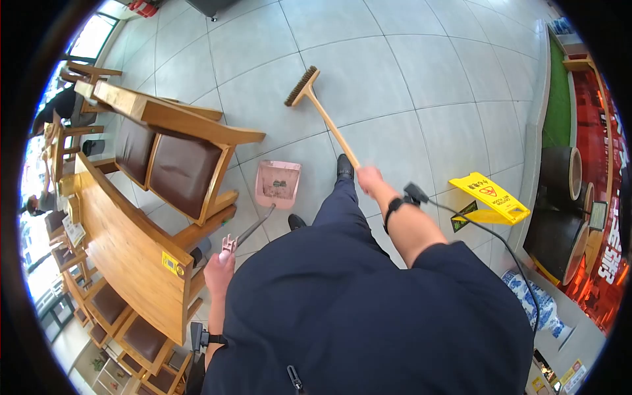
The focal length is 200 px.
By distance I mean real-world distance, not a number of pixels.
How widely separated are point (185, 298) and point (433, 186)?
62.21 inches

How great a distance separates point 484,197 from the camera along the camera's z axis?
980 mm

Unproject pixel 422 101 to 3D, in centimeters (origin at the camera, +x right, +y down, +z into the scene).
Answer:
(64.3, -74.9, 111.0)

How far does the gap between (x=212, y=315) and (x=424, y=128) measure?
1467mm

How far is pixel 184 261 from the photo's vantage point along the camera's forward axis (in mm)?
578

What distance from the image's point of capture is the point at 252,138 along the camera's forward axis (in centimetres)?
100.3

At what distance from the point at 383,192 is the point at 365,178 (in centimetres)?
8.8

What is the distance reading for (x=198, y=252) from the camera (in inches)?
45.59

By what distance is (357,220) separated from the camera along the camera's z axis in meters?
0.586

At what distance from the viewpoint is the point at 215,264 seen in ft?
1.387

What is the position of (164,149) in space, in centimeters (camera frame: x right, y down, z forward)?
(-73.8, -28.6, 65.8)

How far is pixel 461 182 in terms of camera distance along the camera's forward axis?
3.859 feet

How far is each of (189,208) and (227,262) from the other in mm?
557

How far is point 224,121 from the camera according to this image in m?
1.139

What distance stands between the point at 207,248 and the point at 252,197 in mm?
485

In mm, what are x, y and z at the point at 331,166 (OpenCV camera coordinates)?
(24, -282, 1225)

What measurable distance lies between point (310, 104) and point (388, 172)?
657 millimetres

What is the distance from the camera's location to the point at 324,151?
1210mm
